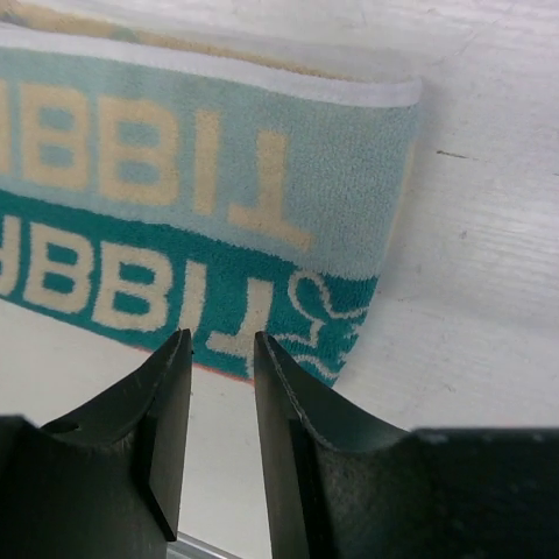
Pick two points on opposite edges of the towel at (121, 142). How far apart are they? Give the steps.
True span ≈ 13.1 cm
Endpoints: (94, 330), (136, 41)
Apparent span = √((136 - 94)² + (330 - 41)²) = 292 px
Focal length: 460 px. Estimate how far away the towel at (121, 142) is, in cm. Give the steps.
Depth = focal length · true span / apparent span = 460 · 13.1 / 292 = 20.6 cm
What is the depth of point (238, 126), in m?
0.16
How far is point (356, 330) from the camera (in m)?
0.18
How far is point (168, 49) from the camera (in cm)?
16.7
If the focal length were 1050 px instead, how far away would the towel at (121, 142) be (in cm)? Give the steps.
Depth = focal length · true span / apparent span = 1050 · 13.1 / 292 = 47.1 cm
